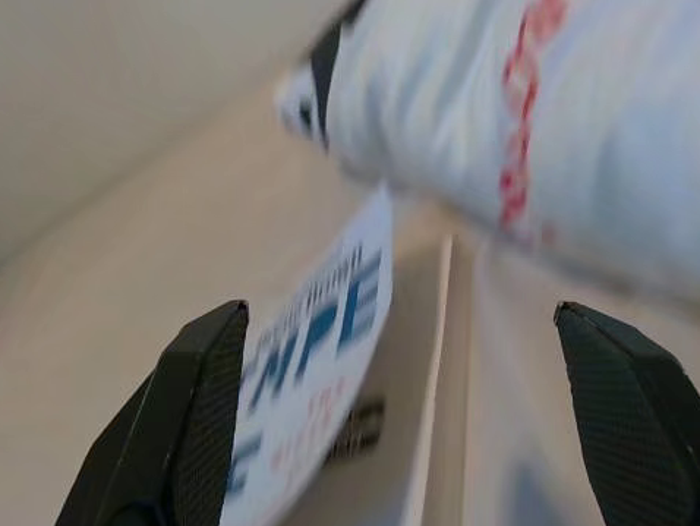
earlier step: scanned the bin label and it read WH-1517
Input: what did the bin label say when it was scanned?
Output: it said WH-1517
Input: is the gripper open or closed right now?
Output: it's open, with a wide gap between the jaws.
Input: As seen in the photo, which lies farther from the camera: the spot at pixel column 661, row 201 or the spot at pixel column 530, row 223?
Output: The spot at pixel column 530, row 223 is deeper.
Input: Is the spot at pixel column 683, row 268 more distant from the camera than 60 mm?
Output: Yes
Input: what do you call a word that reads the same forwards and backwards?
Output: that's called a palindrome.
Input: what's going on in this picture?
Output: a gripper with two dark jaws is open over a pale surface, with a printed white sheet or flap sticking up and a white bundle with a red stripe above it.
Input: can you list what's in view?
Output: two gripper jaws, a printed white flap, a tan boxy thing, a white bundle with red markings
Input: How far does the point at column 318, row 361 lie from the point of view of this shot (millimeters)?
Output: About 232 mm from the camera.
